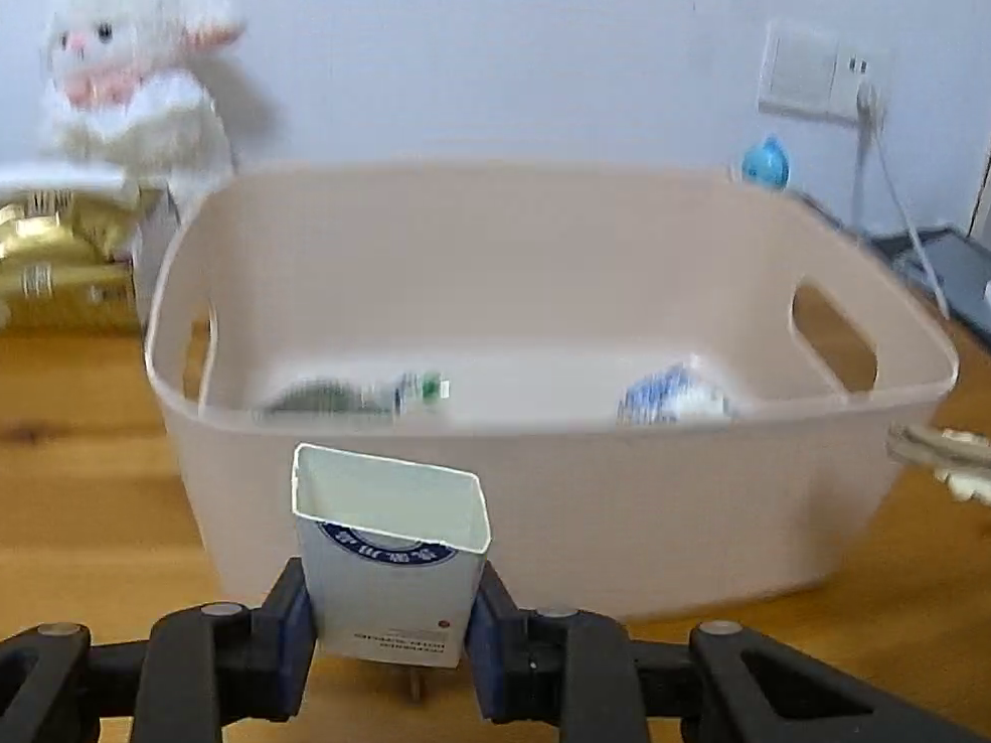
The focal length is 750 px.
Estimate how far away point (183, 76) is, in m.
0.498
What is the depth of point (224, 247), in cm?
34.2
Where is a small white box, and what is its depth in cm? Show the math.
Location: (392, 538)
Endpoints: (300, 545), (480, 576)
Apparent span = √((480 − 300)² + (576 − 545)²) = 183 px
Physical span ≈ 3.0 cm
Distance = focal length × physical span ÷ apparent span = 750 × 3.0 ÷ 183 = 12.3 cm
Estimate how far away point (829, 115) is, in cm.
66.5
